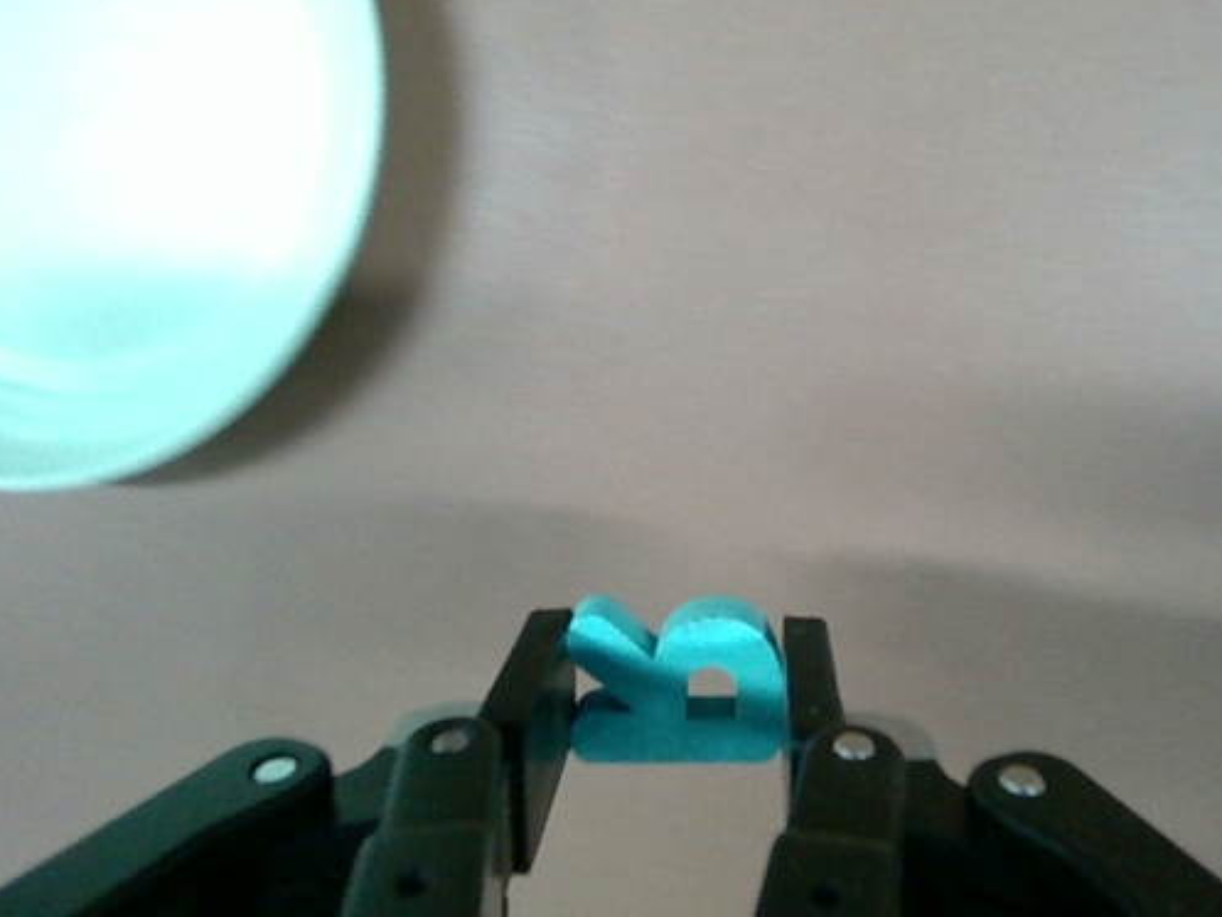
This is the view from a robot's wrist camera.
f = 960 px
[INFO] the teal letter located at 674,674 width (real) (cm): 2.9
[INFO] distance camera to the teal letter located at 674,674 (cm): 14.5
